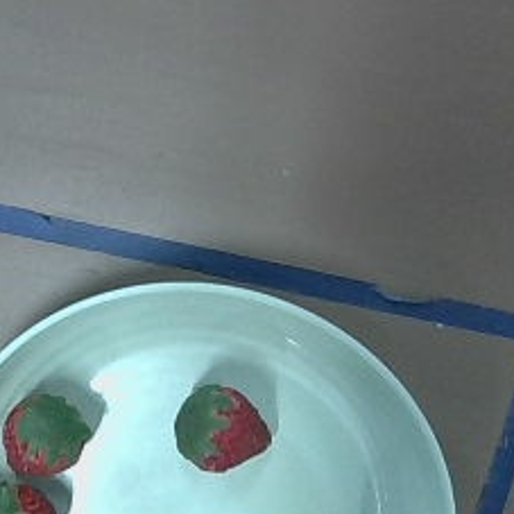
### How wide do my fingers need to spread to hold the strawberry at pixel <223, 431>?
Maybe 3.0 cm.

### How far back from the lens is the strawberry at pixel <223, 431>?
37.5 cm from the camera.

